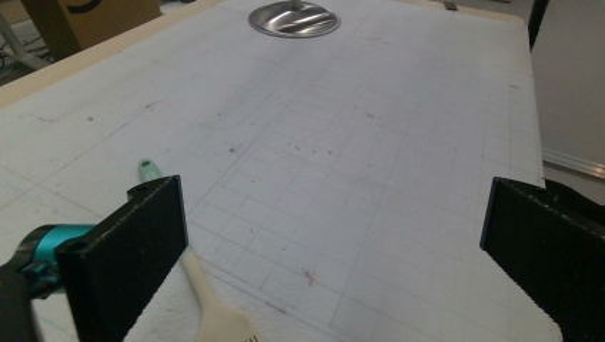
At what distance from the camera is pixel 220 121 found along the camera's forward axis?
1.018ft

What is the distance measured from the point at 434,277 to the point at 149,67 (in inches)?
15.16

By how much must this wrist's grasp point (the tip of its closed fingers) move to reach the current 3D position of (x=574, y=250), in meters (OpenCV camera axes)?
(0.045, 0.009, -0.051)

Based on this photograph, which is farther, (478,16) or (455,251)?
(478,16)

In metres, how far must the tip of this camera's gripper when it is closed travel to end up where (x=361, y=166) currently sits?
0.164

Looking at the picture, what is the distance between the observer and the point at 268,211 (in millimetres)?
235

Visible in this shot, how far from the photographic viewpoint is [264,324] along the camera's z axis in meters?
0.179

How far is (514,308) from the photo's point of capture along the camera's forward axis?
18.8 centimetres

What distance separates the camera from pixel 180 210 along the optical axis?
92mm

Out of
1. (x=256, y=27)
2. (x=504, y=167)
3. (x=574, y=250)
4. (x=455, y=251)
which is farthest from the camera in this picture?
(x=256, y=27)

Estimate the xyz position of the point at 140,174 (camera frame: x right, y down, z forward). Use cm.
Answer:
(-13.4, 0.3, 25.5)

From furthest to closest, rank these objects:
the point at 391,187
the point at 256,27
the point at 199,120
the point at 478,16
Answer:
the point at 478,16
the point at 256,27
the point at 199,120
the point at 391,187

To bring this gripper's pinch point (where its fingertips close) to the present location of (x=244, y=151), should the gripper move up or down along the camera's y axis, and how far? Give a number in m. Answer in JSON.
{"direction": "up", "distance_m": 0.025}

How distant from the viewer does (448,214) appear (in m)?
0.237

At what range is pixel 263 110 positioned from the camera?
325mm

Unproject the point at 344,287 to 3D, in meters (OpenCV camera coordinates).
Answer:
(0.026, 0.073, 0.195)

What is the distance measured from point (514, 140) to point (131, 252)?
34.3 centimetres

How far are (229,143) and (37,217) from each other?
15.3 centimetres

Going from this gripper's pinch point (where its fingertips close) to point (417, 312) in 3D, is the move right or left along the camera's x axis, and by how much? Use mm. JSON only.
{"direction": "right", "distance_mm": 59}

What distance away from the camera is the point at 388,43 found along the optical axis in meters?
0.452

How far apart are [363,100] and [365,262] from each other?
0.198 m

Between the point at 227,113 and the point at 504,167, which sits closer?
the point at 504,167

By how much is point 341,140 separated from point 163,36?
0.330m

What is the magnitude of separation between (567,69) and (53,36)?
2.675m

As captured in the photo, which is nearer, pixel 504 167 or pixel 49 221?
pixel 49 221

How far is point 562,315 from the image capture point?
0.065 m

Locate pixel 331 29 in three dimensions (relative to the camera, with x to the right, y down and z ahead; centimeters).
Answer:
(4.5, -21.9, 47.5)
